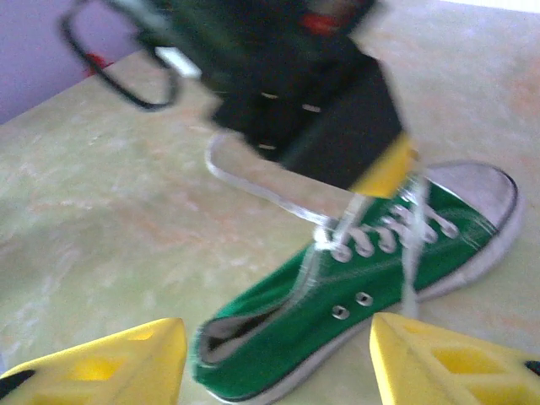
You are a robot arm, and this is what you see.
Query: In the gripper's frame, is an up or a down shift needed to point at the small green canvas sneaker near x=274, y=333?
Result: In the gripper frame, pointing straight at the small green canvas sneaker near x=274, y=333 requires the gripper to move down.
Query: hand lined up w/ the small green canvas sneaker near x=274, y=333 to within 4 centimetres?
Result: nope
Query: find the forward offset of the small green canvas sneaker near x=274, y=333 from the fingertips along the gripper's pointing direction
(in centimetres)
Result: The small green canvas sneaker near x=274, y=333 is 6.8 centimetres ahead.
